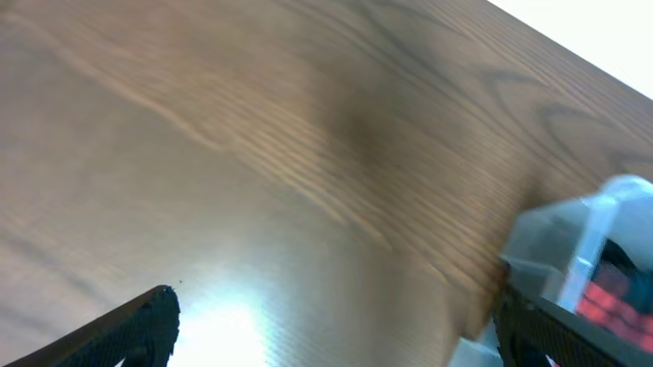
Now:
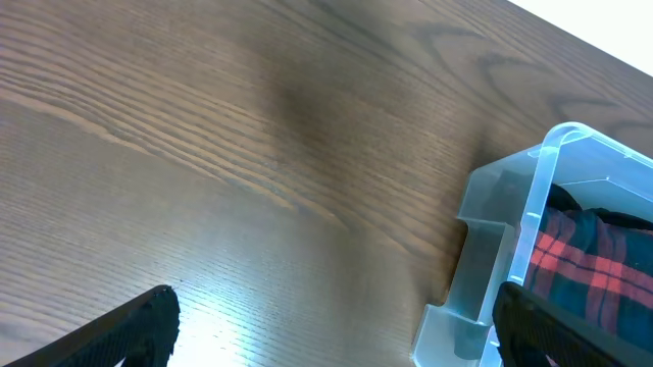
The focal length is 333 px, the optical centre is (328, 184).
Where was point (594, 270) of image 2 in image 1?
[645, 332]
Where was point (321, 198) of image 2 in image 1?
[371, 217]
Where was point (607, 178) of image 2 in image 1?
out of view
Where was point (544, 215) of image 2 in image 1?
[596, 266]
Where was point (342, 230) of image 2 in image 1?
[386, 250]
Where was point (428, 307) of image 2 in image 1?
[460, 340]
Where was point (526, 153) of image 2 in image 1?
[581, 202]
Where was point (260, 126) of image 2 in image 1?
[325, 143]
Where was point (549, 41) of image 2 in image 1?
[616, 97]
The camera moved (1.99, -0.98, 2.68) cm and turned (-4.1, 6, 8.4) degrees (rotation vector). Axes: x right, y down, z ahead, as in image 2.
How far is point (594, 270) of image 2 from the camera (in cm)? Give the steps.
In image 1: (645, 332)
Lens distortion: small
Without the rotation = (645, 332) rotated by (4.1, -6, -8.4) degrees = (592, 253)
Parallax in y = 253 - 270 = -17 px
Pixels from centre = 253 - 184 = 69 px
Depth = (focal length × move down - pixels from centre × move ahead) / parallax = (333 × (-0.98) - 69 × 2.68) / (-17) = (-326.34 - 184.92) / (-17) = -511.26 / (-17) = 30.1 cm
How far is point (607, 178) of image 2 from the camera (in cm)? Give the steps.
In image 1: out of view, so can't triangulate
Estimated depth ≈ 31.4 cm
